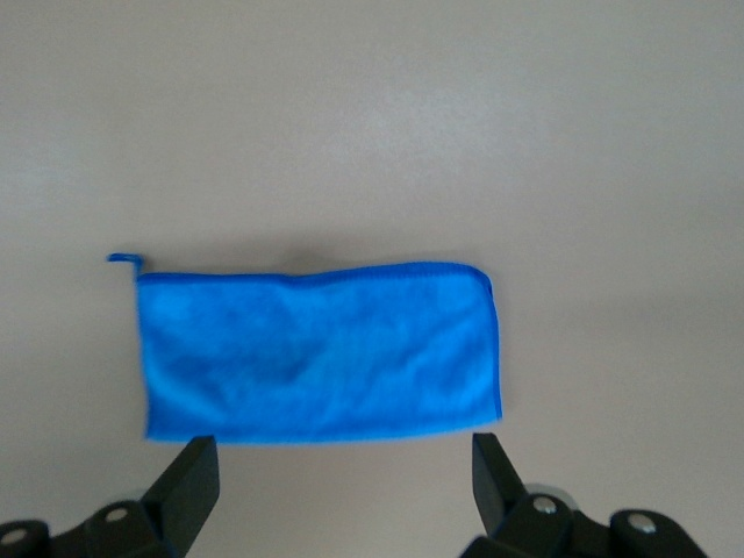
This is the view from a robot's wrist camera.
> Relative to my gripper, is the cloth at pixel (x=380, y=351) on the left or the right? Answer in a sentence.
For alignment with the cloth at pixel (x=380, y=351), the direction of travel is right.
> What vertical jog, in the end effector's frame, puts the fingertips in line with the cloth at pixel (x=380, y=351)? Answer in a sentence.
The up/down move of the end effector in its own frame that lines it up with the cloth at pixel (x=380, y=351) is 22 mm down.
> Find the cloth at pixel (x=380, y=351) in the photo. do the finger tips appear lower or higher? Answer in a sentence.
In the photo, the finger tips appear lower than the cloth at pixel (x=380, y=351).
